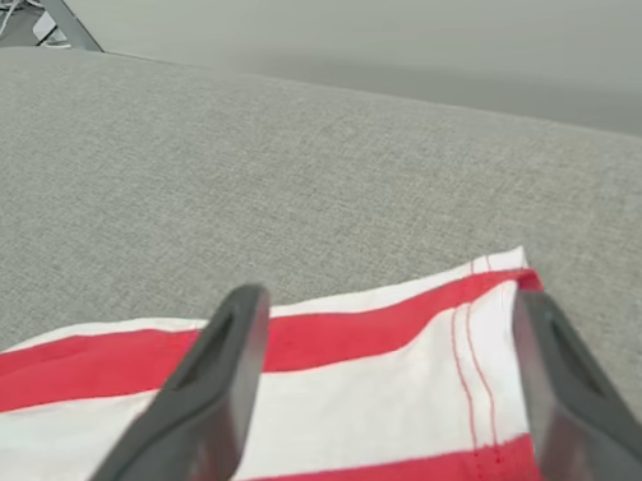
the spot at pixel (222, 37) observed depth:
82.7 cm.
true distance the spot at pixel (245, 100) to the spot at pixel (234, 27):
48.8 cm.
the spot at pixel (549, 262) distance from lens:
20.4 cm.
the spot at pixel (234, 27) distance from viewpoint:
79.6 cm.
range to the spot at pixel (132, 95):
39.6 cm.
